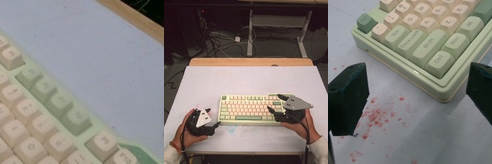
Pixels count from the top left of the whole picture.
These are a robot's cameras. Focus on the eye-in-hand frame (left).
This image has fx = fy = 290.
The range from the camera to the spot at 2,103 is 0.222 m.
From where the picture was taken, the keys at pixel 40,131 is about 0.205 m away.
The real-world distance between the keys at pixel 40,131 and the spot at 2,103 is approximately 0.041 m.
The spot at 27,36 has a depth from the camera of 0.354 m.
Seen from the camera, the spot at 140,138 lies at a depth of 0.283 m.
From the lens, the spot at 88,127 is about 0.227 m away.
From the viewpoint of this photo, the spot at 28,4 is 0.417 m away.
